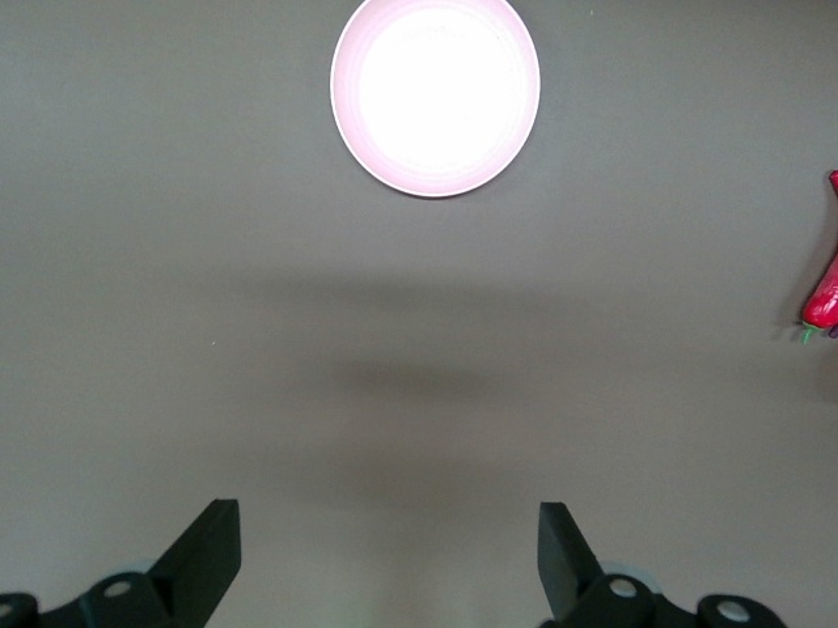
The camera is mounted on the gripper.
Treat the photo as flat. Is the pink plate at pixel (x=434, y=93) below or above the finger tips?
In the photo, the pink plate at pixel (x=434, y=93) is above the finger tips.
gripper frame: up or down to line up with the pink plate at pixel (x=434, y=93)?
Move up.
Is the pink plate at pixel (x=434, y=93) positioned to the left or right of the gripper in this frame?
Easy: right.
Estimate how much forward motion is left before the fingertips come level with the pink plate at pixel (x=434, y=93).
I'd say 352 millimetres.
